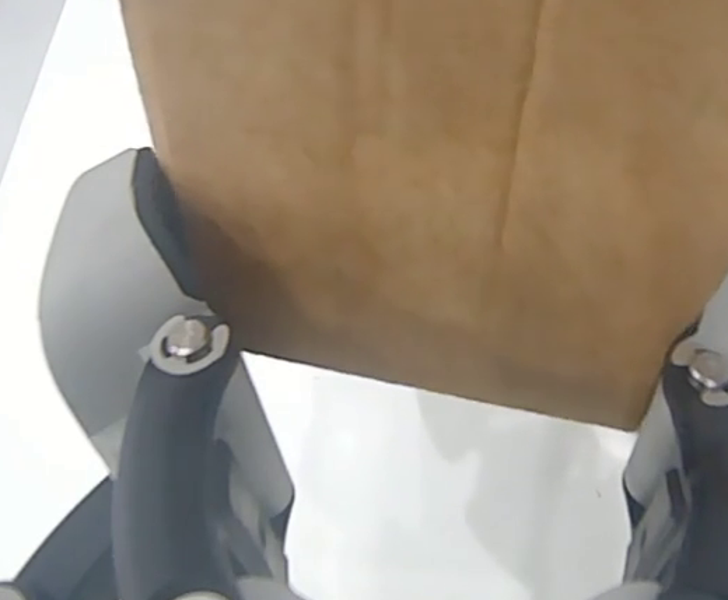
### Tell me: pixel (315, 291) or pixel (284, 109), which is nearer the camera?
In the comparison between pixel (315, 291) and pixel (284, 109), the closer to the camera is pixel (284, 109).

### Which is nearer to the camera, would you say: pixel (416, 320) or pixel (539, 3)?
Checking pixel (416, 320) against pixel (539, 3), the one with less depth is pixel (539, 3).

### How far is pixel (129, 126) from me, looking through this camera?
From the viewpoint of this photo, pixel (129, 126) is 12.1 in away.

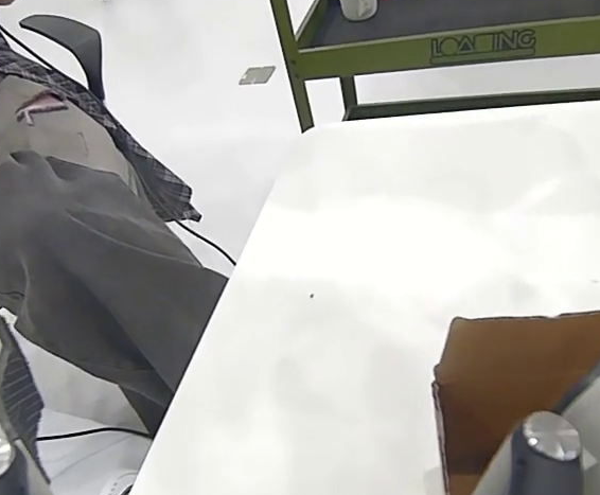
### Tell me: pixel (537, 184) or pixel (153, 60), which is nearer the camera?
In the comparison between pixel (537, 184) and pixel (153, 60), the closer to the camera is pixel (537, 184).

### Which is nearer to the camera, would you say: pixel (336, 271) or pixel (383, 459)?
Checking pixel (336, 271) against pixel (383, 459), the one with less depth is pixel (383, 459).

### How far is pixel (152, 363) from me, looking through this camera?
From the viewpoint of this photo, pixel (152, 363) is 20.8 in away.

